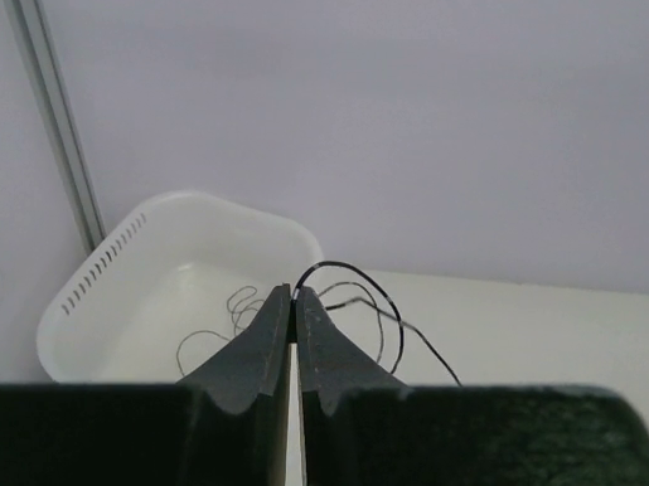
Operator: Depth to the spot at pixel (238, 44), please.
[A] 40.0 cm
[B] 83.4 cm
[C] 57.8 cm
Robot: C
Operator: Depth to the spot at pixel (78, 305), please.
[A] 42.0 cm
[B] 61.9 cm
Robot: B
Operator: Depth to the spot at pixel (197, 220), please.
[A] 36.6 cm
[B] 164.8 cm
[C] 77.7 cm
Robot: C
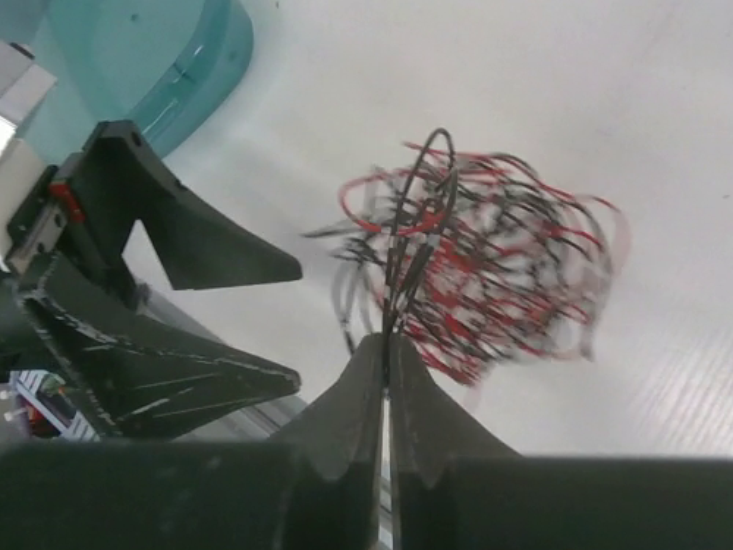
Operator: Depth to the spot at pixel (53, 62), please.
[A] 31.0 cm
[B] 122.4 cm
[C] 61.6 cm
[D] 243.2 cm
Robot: C
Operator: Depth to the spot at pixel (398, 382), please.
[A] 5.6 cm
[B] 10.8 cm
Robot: B
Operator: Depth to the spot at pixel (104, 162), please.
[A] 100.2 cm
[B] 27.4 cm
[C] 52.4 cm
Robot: B
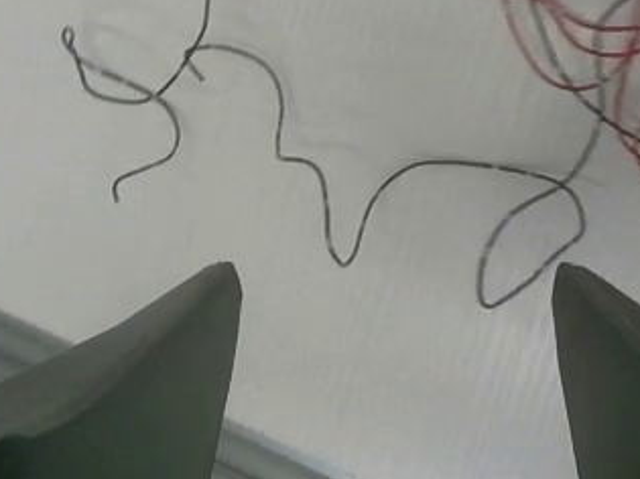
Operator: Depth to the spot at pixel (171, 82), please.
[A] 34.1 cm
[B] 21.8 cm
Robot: A
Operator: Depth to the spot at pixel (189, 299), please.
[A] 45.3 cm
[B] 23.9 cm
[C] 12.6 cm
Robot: C
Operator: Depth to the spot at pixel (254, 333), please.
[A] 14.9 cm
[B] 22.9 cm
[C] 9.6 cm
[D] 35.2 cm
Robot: D
